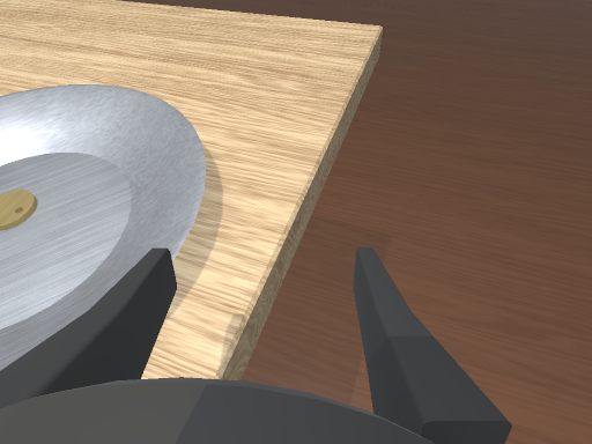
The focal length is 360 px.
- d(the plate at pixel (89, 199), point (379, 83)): 65.4 inches
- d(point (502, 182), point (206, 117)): 49.3 inches
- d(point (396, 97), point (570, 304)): 40.5 inches
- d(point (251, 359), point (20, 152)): 30.9 inches
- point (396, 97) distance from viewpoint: 61.9 inches
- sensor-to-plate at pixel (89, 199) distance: 7.5 inches
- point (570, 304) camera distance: 37.1 inches
